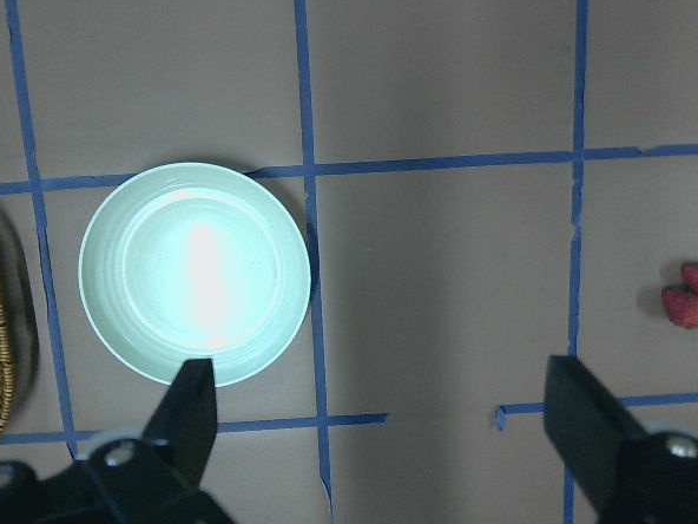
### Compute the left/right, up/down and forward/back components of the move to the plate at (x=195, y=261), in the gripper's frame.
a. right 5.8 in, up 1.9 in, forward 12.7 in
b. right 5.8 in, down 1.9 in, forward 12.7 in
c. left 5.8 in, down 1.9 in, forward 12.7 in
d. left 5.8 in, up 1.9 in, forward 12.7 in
c

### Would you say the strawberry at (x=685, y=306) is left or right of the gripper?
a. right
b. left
a

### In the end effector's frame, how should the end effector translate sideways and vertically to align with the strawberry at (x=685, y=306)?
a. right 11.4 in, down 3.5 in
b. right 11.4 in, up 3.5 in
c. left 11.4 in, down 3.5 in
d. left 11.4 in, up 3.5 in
a

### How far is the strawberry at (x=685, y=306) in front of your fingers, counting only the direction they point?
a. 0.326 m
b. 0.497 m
a

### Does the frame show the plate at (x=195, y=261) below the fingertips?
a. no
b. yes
a

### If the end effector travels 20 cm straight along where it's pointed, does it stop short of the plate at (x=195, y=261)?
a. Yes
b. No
a

